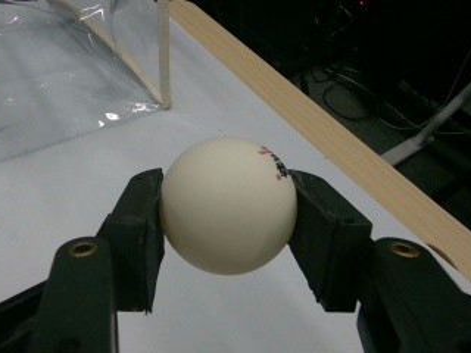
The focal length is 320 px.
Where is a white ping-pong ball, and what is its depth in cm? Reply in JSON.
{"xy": [227, 202], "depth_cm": 7.8}
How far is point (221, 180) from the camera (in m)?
0.080
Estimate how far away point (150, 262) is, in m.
0.076
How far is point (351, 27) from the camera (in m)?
1.690
